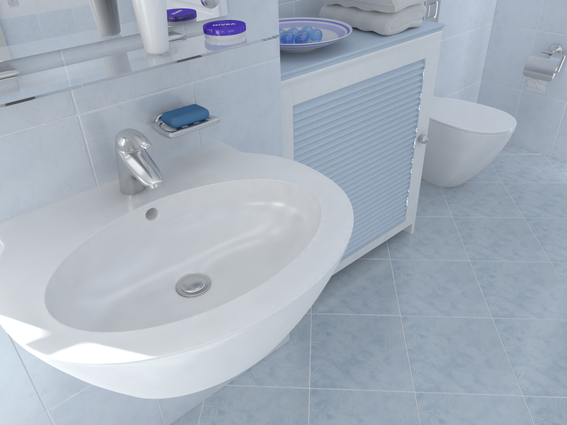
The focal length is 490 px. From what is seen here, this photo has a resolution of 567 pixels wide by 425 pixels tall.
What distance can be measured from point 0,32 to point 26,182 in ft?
0.87

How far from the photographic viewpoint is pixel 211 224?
3.41ft

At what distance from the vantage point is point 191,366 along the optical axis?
2.24 ft

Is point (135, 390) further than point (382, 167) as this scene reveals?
No

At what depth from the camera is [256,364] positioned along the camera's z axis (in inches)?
65.5

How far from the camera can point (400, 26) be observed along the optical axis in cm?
165

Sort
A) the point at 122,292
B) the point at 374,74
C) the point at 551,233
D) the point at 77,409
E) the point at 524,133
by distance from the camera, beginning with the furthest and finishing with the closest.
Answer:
the point at 524,133 → the point at 551,233 → the point at 374,74 → the point at 77,409 → the point at 122,292

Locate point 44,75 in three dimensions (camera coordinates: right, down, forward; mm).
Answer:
(-380, -218, 781)

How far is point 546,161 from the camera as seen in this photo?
110 inches

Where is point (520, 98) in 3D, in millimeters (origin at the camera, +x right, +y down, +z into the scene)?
(1370, -660, 2835)

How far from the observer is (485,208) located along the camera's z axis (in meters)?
2.41

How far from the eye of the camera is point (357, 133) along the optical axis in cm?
169

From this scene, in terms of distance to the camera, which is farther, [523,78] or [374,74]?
[523,78]

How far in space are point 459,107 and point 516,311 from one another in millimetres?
1133

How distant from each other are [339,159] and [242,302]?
1.04 m

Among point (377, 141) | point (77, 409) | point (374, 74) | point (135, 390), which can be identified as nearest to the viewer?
point (135, 390)

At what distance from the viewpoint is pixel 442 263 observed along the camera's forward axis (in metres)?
2.07

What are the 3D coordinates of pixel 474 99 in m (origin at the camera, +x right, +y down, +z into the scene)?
(1.17, -0.69, 3.01)

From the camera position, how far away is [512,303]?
6.12ft

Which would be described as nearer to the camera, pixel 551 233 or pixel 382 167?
pixel 382 167

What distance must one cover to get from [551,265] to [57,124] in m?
1.94

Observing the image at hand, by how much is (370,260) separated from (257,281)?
124cm

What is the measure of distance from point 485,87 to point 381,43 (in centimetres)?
168
